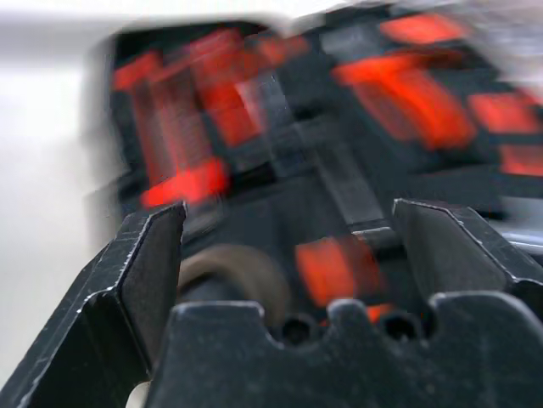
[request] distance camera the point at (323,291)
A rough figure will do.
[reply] 6 inches
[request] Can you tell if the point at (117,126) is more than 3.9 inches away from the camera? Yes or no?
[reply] yes
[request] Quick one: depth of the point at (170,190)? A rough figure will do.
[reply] 7 inches
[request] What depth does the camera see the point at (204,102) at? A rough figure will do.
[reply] 8 inches
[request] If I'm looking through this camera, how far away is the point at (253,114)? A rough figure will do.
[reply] 8 inches
